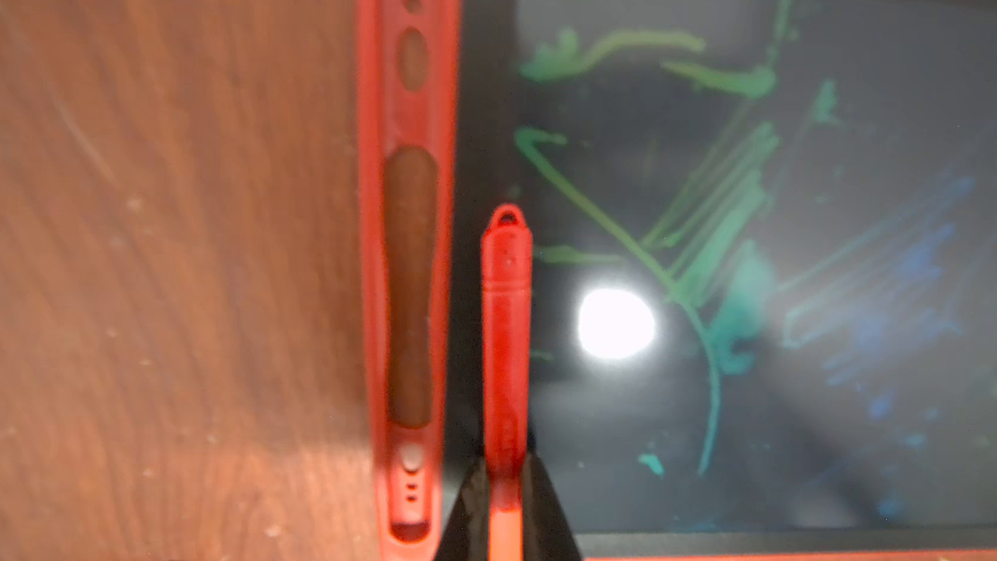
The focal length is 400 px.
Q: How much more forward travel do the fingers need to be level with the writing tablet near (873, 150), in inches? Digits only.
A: 0.4
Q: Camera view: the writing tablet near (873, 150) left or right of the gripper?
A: right
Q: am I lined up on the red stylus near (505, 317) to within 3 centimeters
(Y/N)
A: N
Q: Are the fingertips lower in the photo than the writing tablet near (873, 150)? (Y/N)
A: Y
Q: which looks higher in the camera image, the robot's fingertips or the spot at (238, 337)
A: the spot at (238, 337)
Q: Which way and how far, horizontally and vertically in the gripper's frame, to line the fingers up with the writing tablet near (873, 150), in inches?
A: 2.7 right, then 2.7 up
